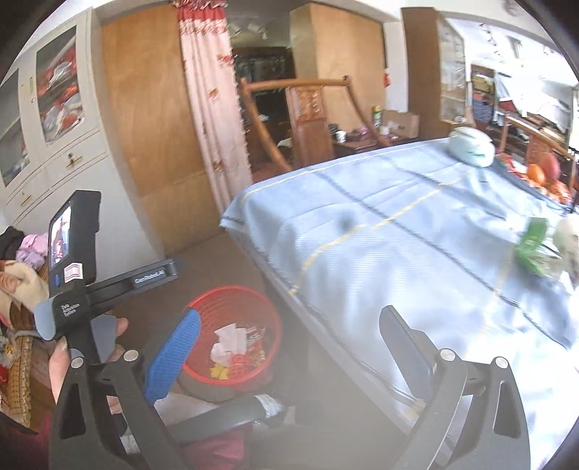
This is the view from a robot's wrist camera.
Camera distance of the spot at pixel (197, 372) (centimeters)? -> 34.1
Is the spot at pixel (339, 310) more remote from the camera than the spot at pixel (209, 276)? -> no
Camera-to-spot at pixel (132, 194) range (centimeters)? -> 106.8
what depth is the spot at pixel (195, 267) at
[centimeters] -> 135.0
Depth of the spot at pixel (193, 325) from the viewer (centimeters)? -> 10.0
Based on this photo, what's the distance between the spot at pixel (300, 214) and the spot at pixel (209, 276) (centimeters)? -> 116.3
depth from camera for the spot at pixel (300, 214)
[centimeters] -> 25.5
